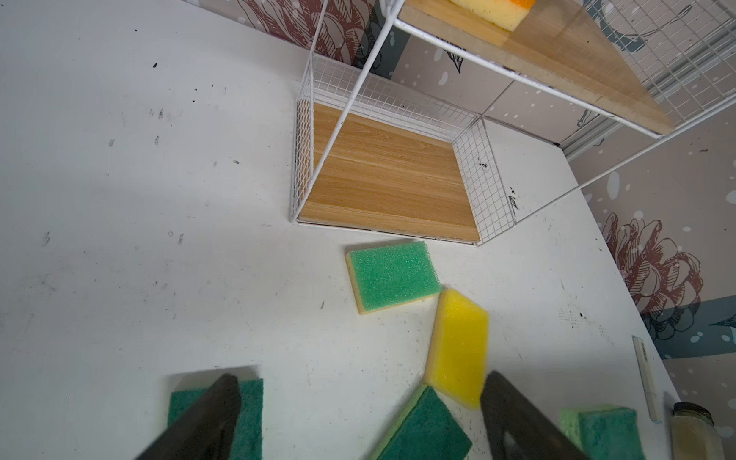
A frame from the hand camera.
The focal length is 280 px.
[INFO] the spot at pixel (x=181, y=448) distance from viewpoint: 6.6cm
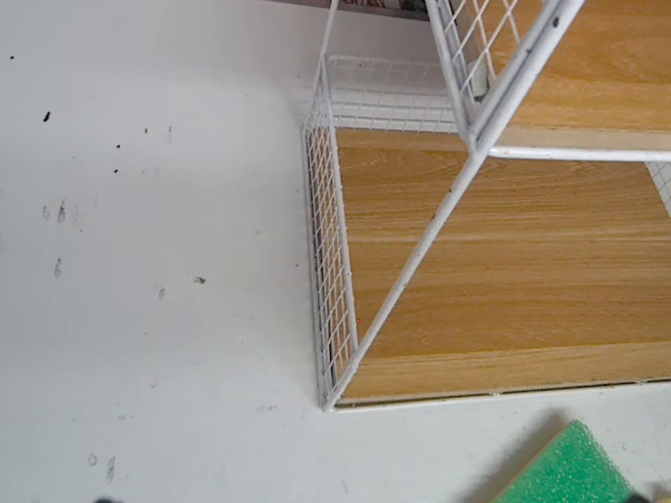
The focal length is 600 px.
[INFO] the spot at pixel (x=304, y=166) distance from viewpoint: 45.0cm
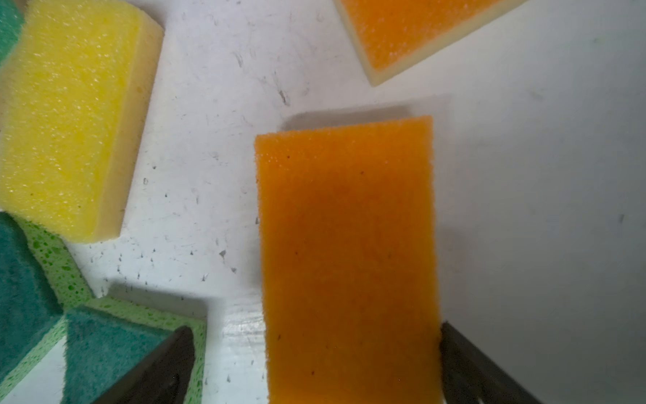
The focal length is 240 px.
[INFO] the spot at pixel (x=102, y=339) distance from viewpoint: 11.9cm
